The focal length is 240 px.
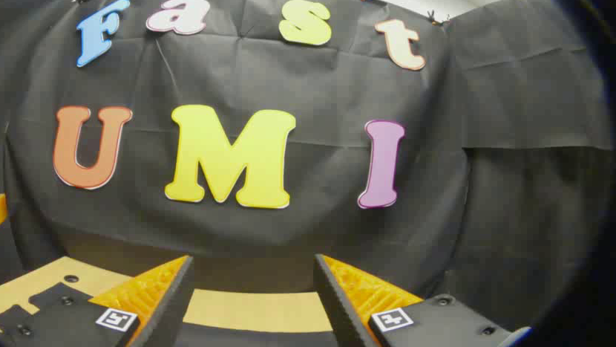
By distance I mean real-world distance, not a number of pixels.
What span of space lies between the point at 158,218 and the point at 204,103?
379mm

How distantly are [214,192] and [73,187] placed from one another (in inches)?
18.01

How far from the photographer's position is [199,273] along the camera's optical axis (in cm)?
59.5

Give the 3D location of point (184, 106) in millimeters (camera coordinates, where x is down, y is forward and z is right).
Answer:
(-205, 547, -324)

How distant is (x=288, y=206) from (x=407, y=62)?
0.764m

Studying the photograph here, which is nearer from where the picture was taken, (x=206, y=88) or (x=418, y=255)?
(x=206, y=88)

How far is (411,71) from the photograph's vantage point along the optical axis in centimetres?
78.5

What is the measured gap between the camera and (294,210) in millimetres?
642

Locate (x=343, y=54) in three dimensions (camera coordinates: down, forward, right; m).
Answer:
(-0.457, 0.723, 0.147)

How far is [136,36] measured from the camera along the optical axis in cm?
48.2

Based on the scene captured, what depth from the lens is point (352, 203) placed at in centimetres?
70.6

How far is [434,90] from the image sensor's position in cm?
80.3

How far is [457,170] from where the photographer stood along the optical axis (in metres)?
0.827

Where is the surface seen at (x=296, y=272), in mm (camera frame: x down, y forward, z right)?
(349, 683, -22)

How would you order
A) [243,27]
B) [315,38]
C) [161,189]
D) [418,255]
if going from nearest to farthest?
[161,189]
[243,27]
[315,38]
[418,255]

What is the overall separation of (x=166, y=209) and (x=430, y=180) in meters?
0.880

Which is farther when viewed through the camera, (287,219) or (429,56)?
(429,56)

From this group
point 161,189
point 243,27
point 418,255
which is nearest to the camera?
point 161,189

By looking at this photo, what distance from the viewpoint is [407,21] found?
806 millimetres

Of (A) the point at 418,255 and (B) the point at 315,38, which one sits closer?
(B) the point at 315,38

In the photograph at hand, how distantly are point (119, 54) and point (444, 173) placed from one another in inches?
48.63

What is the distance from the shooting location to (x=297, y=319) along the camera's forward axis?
1.857 feet

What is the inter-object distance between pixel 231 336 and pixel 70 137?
2.575 ft
